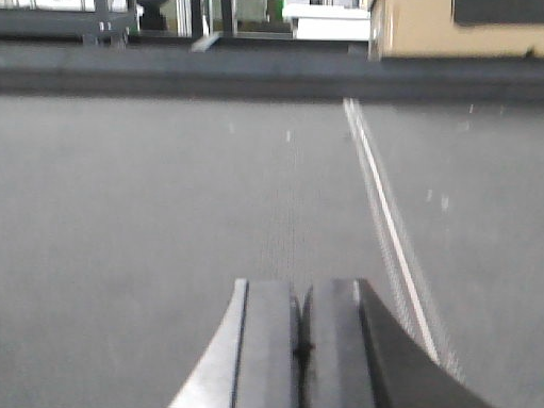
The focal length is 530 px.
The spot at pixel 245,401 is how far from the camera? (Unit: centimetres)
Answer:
8.3 centimetres
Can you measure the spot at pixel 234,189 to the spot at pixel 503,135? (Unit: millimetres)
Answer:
417 millimetres
